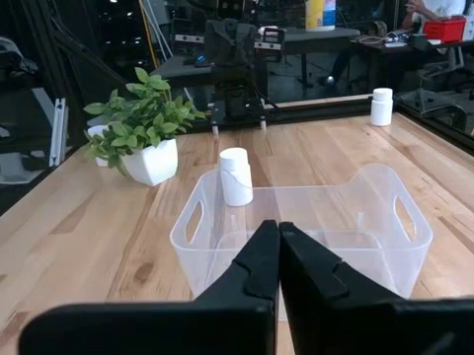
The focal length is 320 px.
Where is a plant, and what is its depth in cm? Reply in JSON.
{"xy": [145, 118], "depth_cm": 45.2}
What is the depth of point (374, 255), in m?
0.228
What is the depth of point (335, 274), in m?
0.068
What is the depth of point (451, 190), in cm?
42.1
